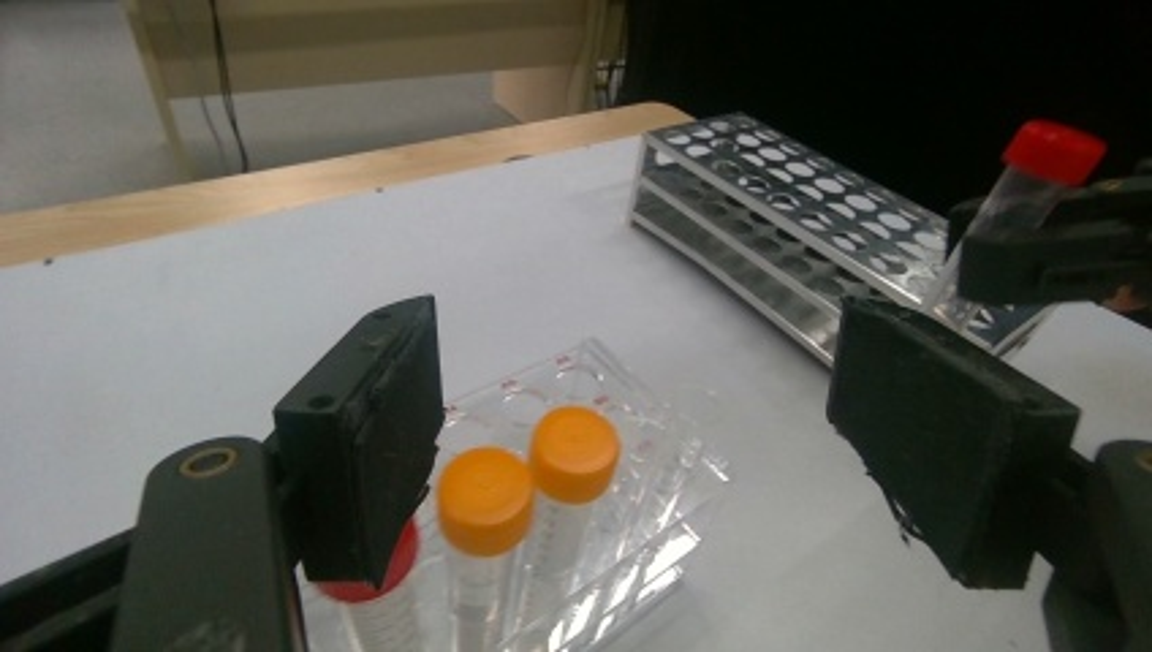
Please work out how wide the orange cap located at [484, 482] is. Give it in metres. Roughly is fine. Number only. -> 0.02
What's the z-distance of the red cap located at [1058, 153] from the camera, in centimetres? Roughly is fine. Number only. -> 16
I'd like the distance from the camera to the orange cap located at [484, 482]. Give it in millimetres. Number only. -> 123
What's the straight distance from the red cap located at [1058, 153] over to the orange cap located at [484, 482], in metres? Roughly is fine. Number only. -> 0.17
